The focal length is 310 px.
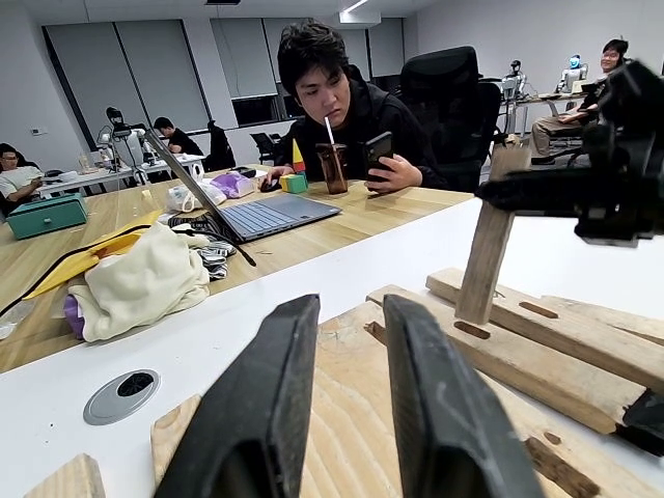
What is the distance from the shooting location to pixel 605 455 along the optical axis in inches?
6.37

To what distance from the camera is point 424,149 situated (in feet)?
3.08

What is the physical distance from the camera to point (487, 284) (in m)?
0.24

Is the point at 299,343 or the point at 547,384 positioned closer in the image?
the point at 299,343

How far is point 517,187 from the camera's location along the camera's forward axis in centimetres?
21.6

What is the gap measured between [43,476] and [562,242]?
56.5 cm

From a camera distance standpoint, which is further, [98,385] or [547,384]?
[98,385]

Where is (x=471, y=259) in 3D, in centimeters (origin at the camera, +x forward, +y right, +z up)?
(24.5, 10.2, 0.9)

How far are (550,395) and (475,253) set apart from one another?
4.23 inches

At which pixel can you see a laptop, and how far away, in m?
[258,213], 0.742 m

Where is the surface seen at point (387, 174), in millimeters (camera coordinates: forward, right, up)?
(769, 114, 237)

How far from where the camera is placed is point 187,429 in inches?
2.10

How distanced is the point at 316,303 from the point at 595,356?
0.762 feet

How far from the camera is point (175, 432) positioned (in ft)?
0.68

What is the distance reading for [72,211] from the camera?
0.92 m

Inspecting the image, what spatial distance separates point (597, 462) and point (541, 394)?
2.15 inches

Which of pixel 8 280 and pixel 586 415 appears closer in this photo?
pixel 586 415

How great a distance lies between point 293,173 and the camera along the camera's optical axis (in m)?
1.05
